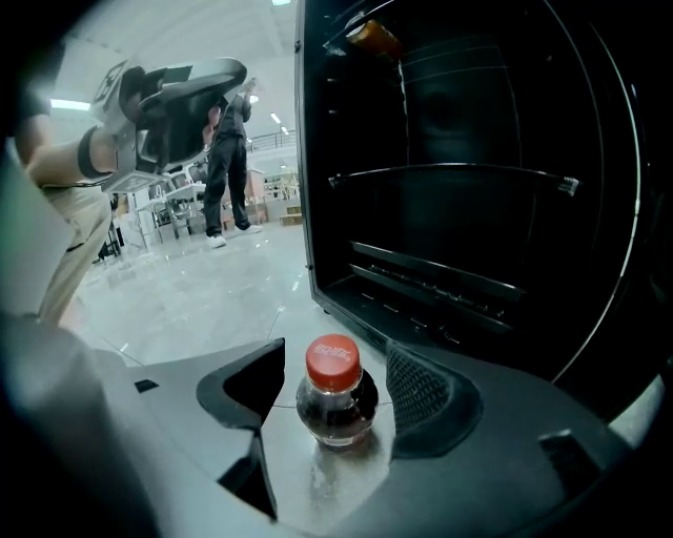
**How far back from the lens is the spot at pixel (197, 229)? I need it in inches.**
82.8 in

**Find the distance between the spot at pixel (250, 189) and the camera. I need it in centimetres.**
180.4 cm

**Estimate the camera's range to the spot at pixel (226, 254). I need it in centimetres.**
78.5 cm

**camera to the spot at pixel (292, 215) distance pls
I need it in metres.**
1.661 m

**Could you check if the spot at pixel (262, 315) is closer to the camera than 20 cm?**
nope

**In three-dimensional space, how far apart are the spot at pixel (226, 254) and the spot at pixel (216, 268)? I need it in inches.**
8.6 in

